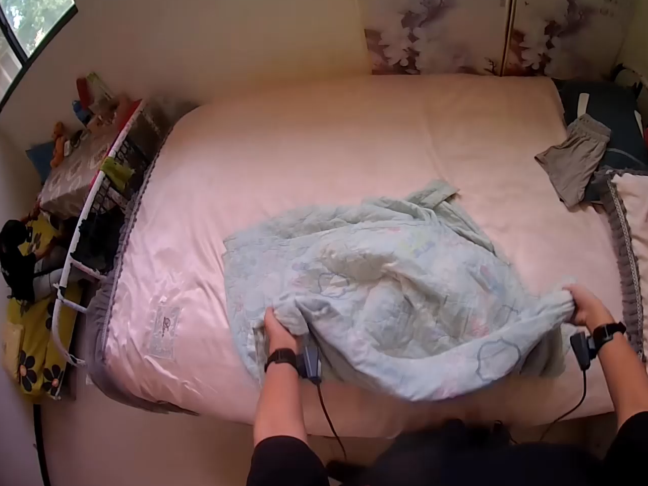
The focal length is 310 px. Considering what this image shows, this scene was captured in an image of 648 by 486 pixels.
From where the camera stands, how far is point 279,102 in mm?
1322

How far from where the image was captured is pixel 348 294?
2.821ft

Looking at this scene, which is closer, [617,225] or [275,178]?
[617,225]

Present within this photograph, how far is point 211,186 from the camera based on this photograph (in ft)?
3.893

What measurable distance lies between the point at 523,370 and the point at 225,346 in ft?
2.689

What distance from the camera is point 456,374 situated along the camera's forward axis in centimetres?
56.3

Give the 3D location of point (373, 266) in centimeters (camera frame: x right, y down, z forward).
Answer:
(12.8, 6.1, 79.5)

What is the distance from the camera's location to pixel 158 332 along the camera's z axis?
93.3 cm

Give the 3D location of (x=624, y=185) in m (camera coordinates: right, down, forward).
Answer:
(0.895, -0.183, 0.594)

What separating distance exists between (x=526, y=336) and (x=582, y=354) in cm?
12.7

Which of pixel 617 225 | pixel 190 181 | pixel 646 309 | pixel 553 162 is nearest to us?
pixel 646 309

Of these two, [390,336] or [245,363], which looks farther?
[245,363]

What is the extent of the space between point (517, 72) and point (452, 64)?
0.332 metres

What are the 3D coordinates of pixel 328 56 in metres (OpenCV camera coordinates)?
(-0.018, -0.824, 1.204)

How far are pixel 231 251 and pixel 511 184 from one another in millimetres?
962

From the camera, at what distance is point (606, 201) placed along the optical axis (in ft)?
2.175

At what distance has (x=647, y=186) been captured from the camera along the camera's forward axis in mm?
541

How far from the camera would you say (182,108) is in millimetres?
1476

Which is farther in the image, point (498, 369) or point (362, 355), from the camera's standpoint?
point (362, 355)

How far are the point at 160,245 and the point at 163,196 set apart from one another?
25.1 cm

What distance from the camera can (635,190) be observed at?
0.571 meters

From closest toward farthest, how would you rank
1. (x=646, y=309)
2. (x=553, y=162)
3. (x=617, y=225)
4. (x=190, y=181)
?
(x=646, y=309) → (x=617, y=225) → (x=553, y=162) → (x=190, y=181)

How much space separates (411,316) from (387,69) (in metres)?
1.085
